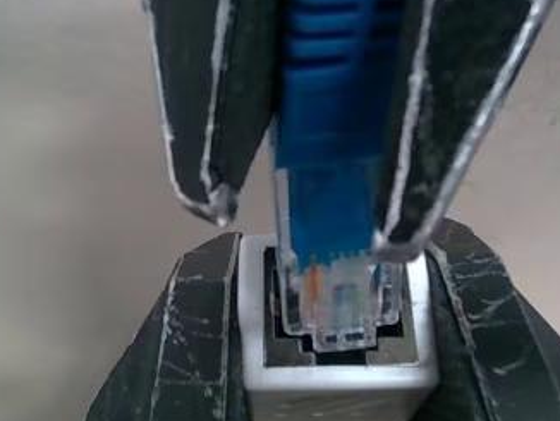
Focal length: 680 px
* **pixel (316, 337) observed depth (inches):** 3
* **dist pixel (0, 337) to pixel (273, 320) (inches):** 2
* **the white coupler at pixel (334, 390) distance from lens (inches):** 3
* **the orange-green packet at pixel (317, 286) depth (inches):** not in frame
